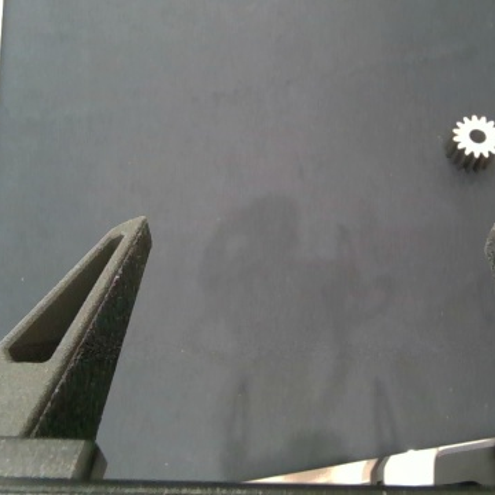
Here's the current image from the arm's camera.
true width of the silver toothed planetary gear: 4 centimetres.
